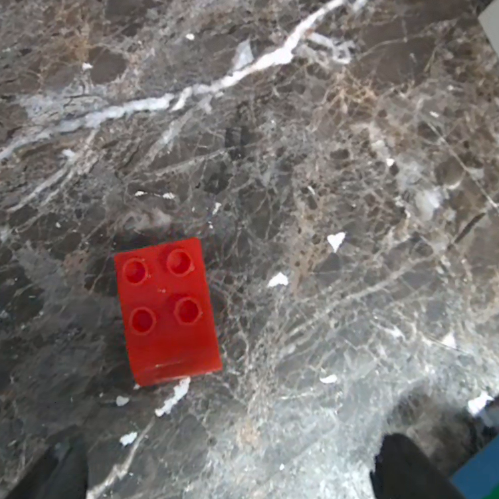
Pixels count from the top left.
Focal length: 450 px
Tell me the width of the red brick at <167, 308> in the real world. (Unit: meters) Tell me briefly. The estimated width of the red brick at <167, 308> is 0.031 m.
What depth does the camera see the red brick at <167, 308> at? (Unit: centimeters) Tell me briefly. The red brick at <167, 308> sits 15.9 cm from the camera.
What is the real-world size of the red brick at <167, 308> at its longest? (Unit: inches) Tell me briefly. Physically, the red brick at <167, 308> is about 1.8 in in length.
